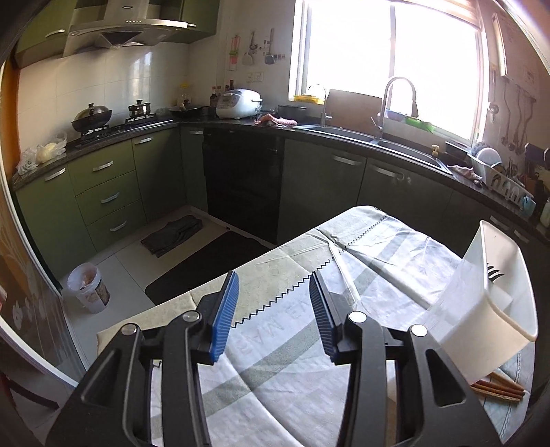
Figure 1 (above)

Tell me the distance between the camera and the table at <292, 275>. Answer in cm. Roughly 28.6 cm
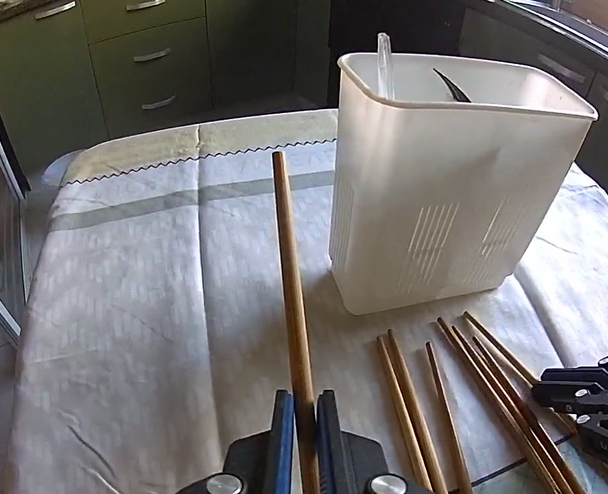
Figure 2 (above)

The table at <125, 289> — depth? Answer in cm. Roughly 29.0 cm
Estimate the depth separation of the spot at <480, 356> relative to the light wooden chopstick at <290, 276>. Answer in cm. Roughly 10.4 cm
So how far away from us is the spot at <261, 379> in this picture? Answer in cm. Roughly 24.4 cm
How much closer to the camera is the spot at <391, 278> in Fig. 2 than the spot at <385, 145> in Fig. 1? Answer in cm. 76.7 cm
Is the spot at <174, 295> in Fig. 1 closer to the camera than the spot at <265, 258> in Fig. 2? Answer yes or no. No
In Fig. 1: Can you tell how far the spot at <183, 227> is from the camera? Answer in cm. Roughly 151.4 cm
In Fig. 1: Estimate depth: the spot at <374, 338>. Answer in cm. Roughly 6.2 cm
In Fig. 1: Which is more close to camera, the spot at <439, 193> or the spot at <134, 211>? The spot at <439, 193>
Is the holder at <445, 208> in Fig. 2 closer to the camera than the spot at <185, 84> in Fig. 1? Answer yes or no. Yes
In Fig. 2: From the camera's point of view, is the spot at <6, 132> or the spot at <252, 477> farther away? The spot at <6, 132>
